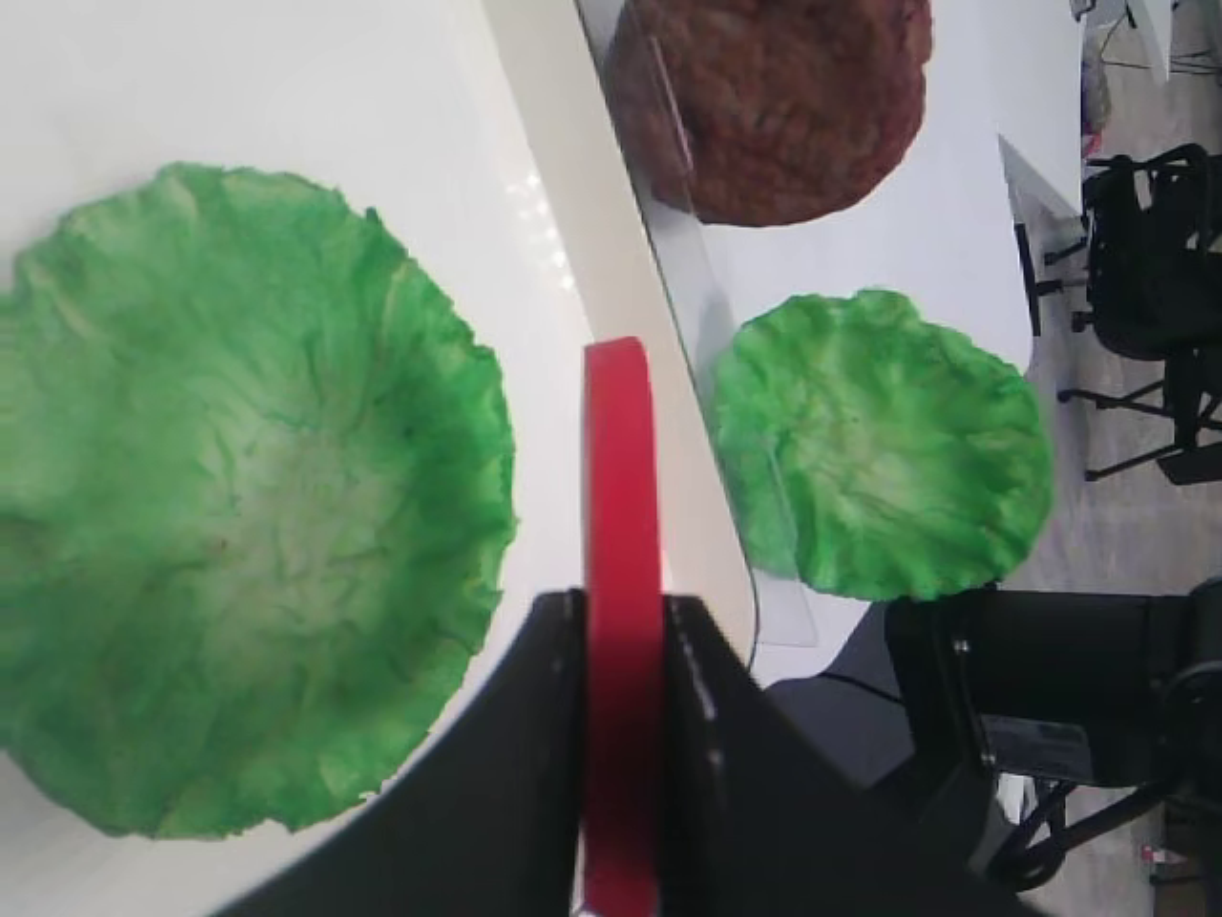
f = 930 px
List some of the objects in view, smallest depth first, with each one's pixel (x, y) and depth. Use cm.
green toy lettuce: [258, 520], 17.4 cm
white cutting board: [407, 109], 23.3 cm
brown toy patty: [751, 113], 27.0 cm
green toy lettuce: [867, 449], 31.9 cm
black chair: [1154, 287], 272.3 cm

